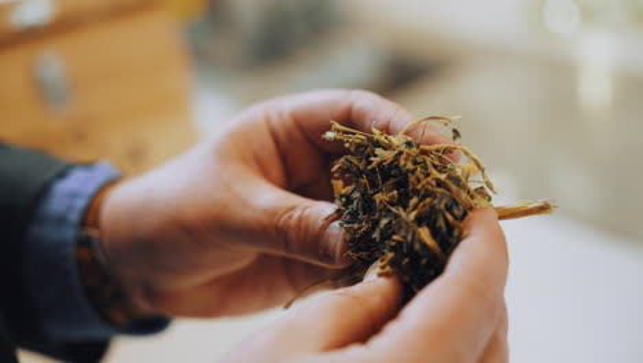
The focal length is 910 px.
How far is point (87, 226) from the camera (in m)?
0.57
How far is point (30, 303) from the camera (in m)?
0.57
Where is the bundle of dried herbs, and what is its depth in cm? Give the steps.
Location: (410, 200)
Endpoints: (333, 180), (550, 211)
Size in pixels = sqrt((550 - 333)^2 + (211 - 180)^2) = 219 px
Real size: about 10.0 cm
Distance from the camera = focal length * real size / size in pixels = 910 * 10.0 / 219 = 41.6 cm
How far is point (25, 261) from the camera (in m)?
0.56
